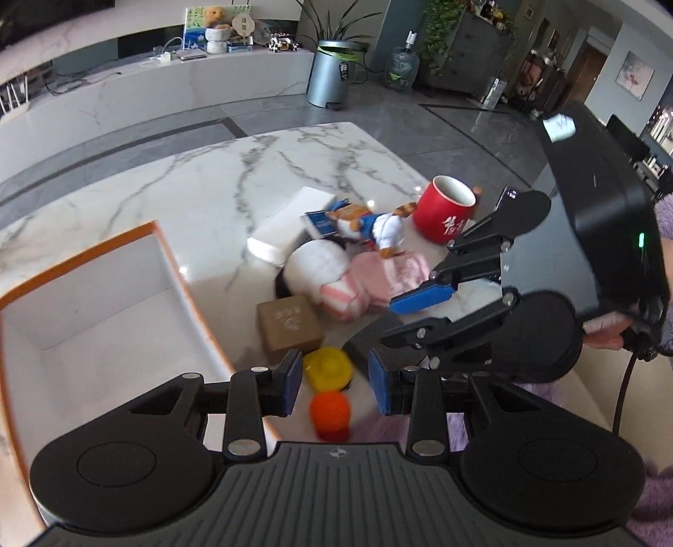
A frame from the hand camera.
How far away from the viewer does the flat white box seen at (290, 222) sit? (in millimetres) No need to be exact. Tell me briefly.
Approximately 424 mm.
How far apart are the red mug seen at (445, 210) and the orange ball seen at (330, 410) in real space, point to point? (in millimetres) No need to be exact. Tell me briefly.
342 mm or so.
Check whether the distance from the camera to the small brown box seen at (288, 322) is below 200 mm. Write 1 for yes and 0 for no.
0
Please compute the straight-line distance between the yellow toy seen at (328, 368) and the pink cloth seen at (395, 269). (in millimetres) No need to be exact. Tell me briefly.
I get 154 mm.
In terms of distance from the camera, does the spot at pixel (146, 47) exceed the blue card seen at (319, 221)? Write 1 for yes and 0 for no.
1
How far apart, point to point, are the flat white box seen at (290, 222) and the small brown box seen at (288, 322)? (in millimetres) No need to be exact. Tell me briefly.
About 163 mm, straight-line.
Tell me how far into the scene the spot at pixel (360, 100) sits, measured from the camera. (in millimetres) No need to be exact. Tell me briefly.
Somewhere near 1905 mm.
